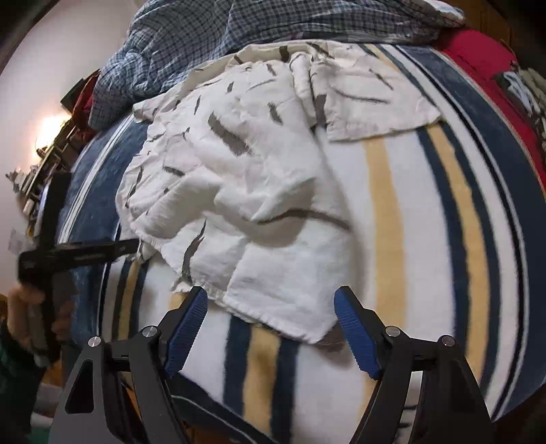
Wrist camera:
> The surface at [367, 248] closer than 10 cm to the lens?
no
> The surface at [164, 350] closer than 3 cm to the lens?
no
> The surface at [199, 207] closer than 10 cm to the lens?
no
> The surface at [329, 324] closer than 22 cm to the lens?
yes
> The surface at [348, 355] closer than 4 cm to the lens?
no
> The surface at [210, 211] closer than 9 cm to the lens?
no
